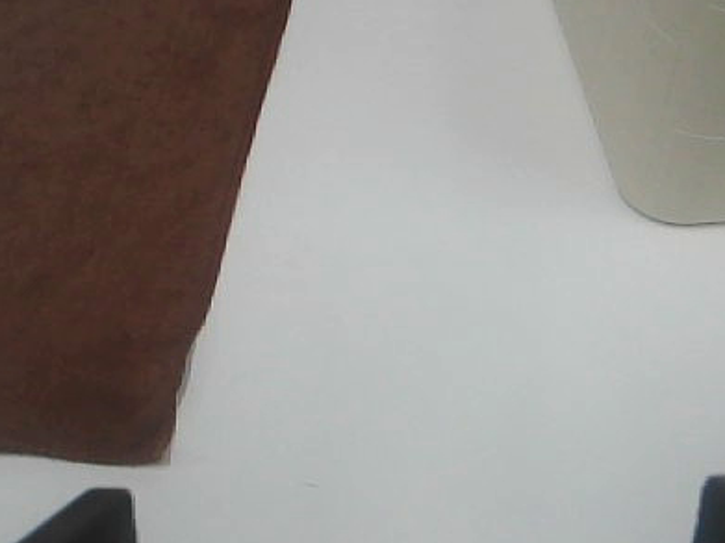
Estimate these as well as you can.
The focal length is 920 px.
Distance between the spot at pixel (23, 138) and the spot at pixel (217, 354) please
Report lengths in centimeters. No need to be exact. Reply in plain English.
Measured point to point, the spot at pixel (23, 138) and the spot at pixel (217, 354) are 18 centimeters apart.
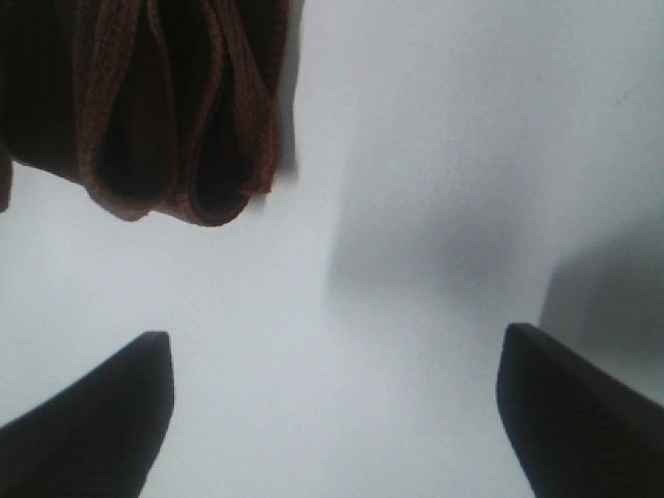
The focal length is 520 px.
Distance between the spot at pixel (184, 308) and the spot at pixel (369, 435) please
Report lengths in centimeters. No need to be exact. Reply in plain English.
Measured point to point, the spot at pixel (184, 308) and the spot at pixel (369, 435) are 8 centimeters apart.
